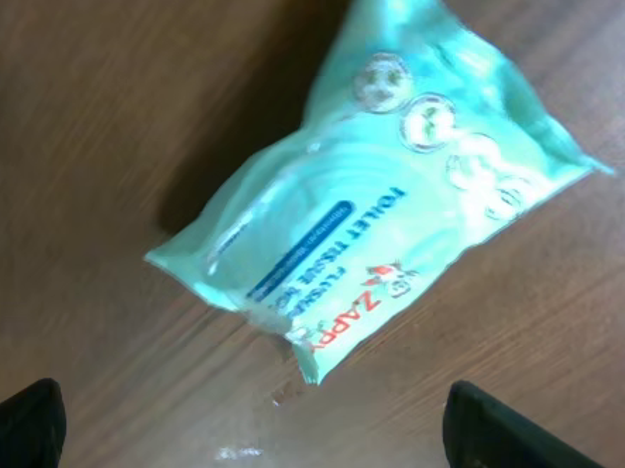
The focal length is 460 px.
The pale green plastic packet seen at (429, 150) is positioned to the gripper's right.
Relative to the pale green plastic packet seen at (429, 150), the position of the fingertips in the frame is lower.
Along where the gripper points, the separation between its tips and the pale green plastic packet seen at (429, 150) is 30 mm.
